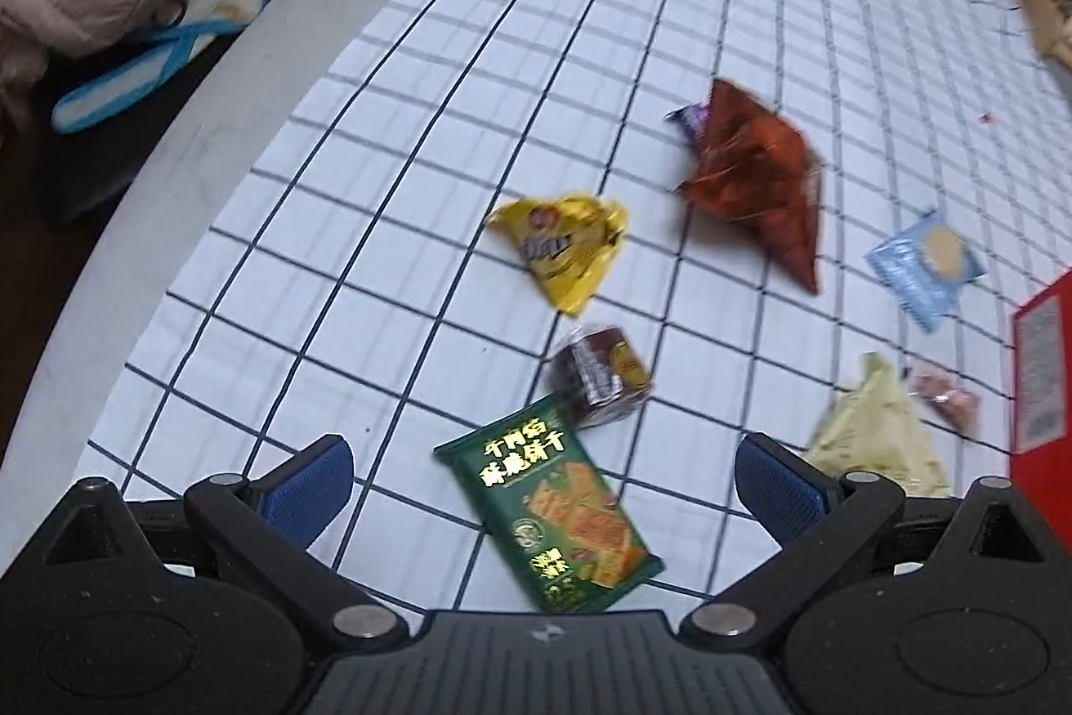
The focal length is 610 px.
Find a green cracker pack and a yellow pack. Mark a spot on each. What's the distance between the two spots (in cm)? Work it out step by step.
Green cracker pack: pixel (551, 505), depth: about 22.1 cm
Yellow pack: pixel (565, 244), depth: about 26.0 cm
Difference in the image plane: about 10.0 cm
Depth difference = 26.0 - 22.1 = 3.9 cm
Straight-line distance = sqrt(difference in the image plane^2 + depth difference^2) = sqrt(10.0^2 + 3.9^2) = 10.7 cm
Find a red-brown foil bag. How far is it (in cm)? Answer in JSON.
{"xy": [757, 176], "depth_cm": 27.6}
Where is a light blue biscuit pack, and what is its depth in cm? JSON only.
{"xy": [925, 264], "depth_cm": 32.2}
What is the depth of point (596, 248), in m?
0.282
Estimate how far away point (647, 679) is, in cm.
5.1
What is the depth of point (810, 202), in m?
0.283
